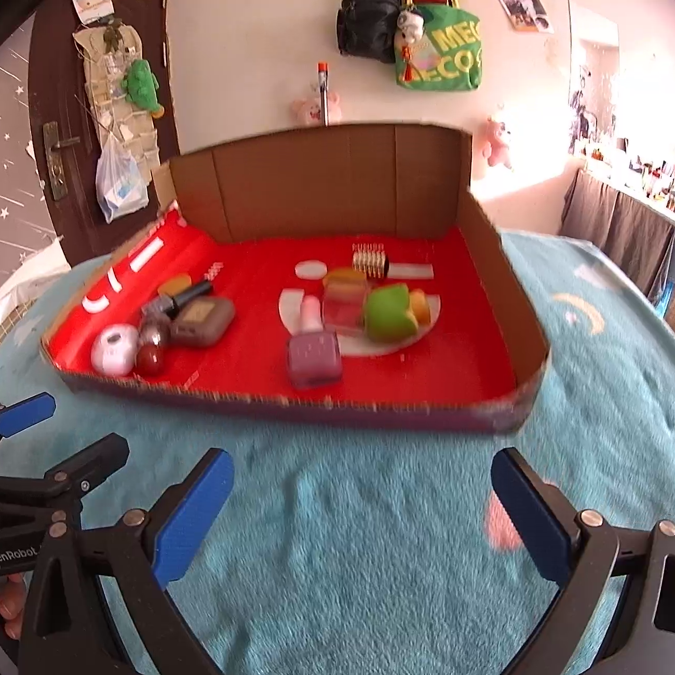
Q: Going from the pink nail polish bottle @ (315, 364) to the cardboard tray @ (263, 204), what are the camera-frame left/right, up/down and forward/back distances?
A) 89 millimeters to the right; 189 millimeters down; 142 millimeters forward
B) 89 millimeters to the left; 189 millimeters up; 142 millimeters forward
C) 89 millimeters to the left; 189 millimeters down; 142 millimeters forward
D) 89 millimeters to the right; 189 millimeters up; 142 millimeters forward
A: B
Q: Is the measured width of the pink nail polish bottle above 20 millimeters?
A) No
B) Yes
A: B
